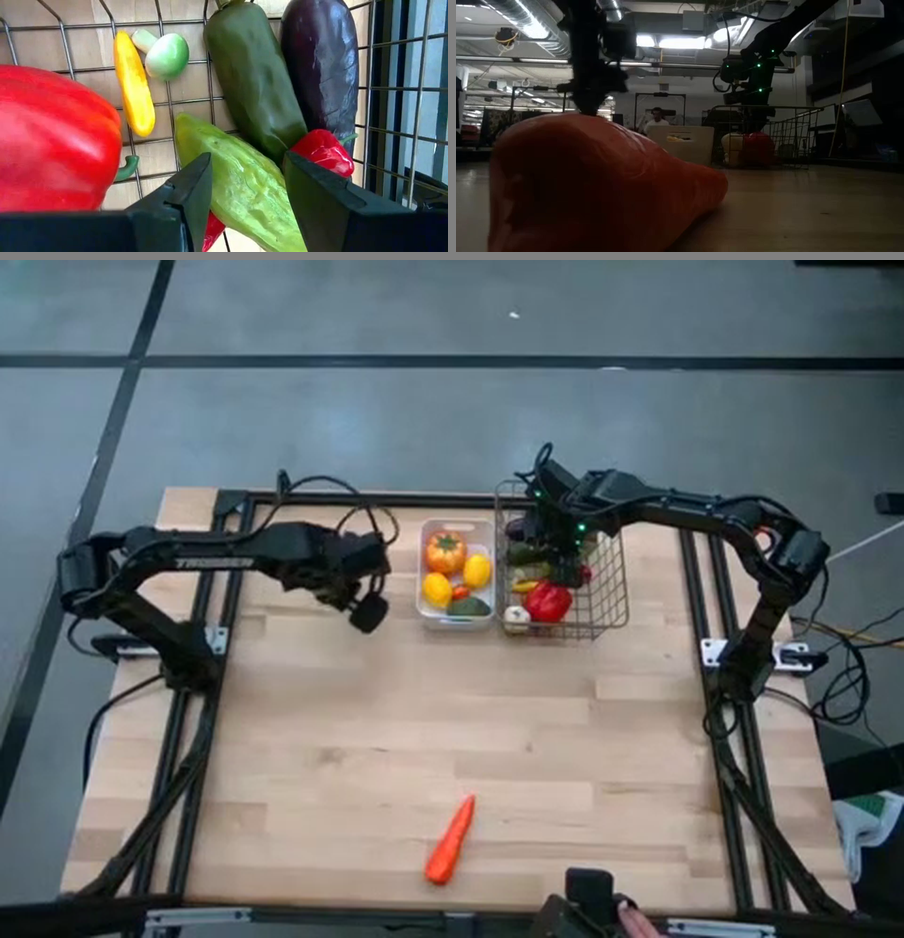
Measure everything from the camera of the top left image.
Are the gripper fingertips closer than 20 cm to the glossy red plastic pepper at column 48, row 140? Yes.
